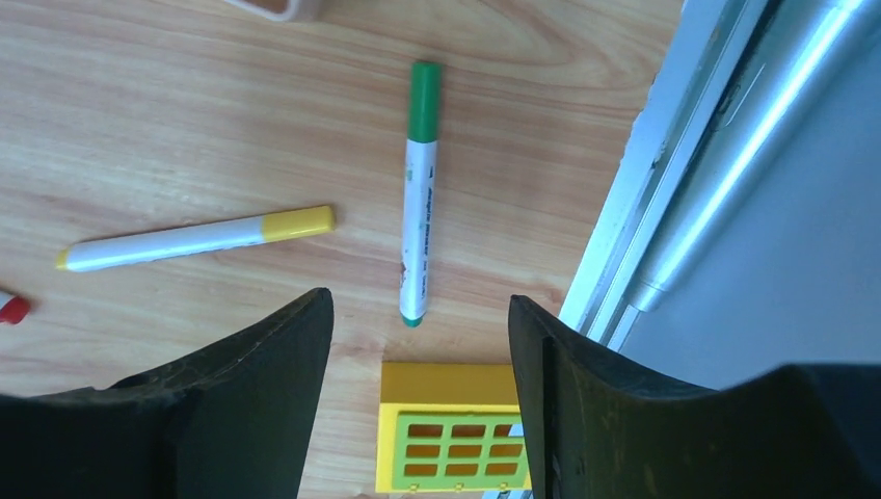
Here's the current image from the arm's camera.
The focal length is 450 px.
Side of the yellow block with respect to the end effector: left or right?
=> right
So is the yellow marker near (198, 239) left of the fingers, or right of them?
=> left
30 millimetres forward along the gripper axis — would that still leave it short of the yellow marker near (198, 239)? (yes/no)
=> yes
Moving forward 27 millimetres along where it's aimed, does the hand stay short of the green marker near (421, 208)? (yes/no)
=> yes
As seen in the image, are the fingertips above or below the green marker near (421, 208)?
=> below
